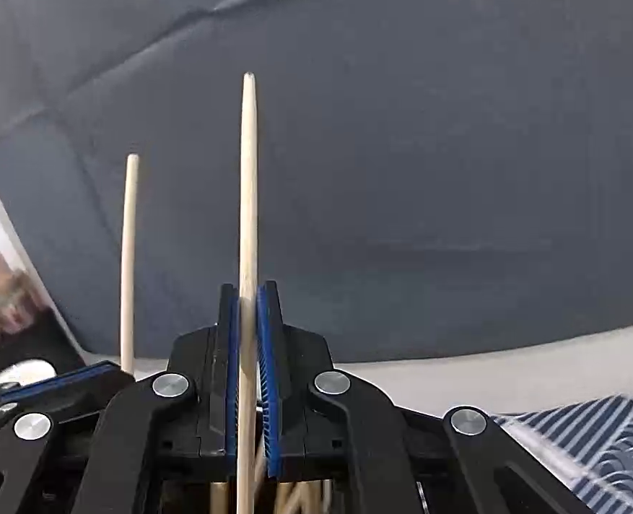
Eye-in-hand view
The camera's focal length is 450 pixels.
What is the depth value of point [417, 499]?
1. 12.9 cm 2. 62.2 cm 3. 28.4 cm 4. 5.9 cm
4
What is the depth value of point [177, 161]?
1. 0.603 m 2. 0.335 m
2
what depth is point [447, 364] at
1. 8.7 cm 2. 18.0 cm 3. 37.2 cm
3
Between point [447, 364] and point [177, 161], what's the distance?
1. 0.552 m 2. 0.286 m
2
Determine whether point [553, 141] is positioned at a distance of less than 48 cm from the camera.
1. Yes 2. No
1
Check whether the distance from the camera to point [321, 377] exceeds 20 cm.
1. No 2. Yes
1
